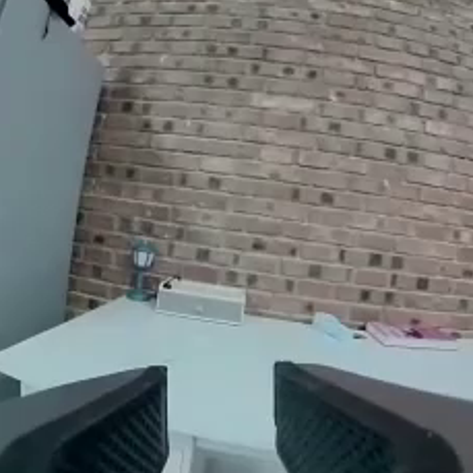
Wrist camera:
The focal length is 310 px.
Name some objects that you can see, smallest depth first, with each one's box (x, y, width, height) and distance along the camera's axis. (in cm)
1. pink notebook: [366, 322, 95, 27], 78.0 cm
2. white box: [155, 279, 91, 45], 85.0 cm

